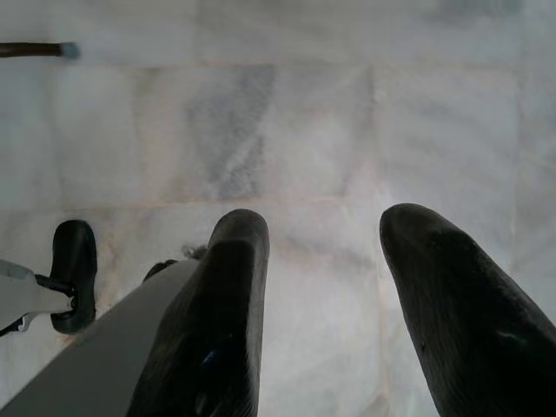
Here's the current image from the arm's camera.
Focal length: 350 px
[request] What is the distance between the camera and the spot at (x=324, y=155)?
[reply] 62.0 cm
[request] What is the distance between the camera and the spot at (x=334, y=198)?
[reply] 62.3 cm
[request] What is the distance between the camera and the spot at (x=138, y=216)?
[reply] 61.3 cm
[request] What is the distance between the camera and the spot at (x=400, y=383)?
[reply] 63.1 cm
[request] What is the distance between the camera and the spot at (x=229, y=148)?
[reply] 61.4 cm
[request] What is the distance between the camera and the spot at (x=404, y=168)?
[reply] 62.4 cm
